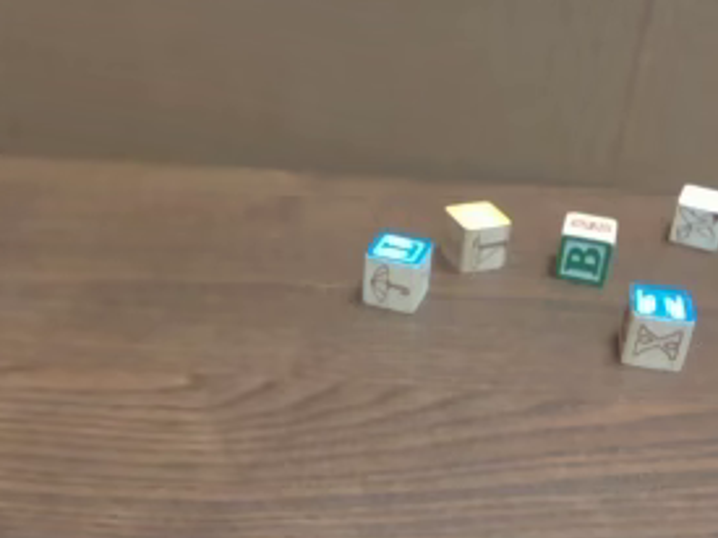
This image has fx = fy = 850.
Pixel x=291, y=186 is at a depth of 0.592 m.
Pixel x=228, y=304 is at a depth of 0.456 m.
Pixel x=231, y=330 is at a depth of 0.433 m.
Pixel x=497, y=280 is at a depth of 0.489 m.
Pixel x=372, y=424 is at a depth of 0.373 m.
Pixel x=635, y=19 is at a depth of 0.565 m.
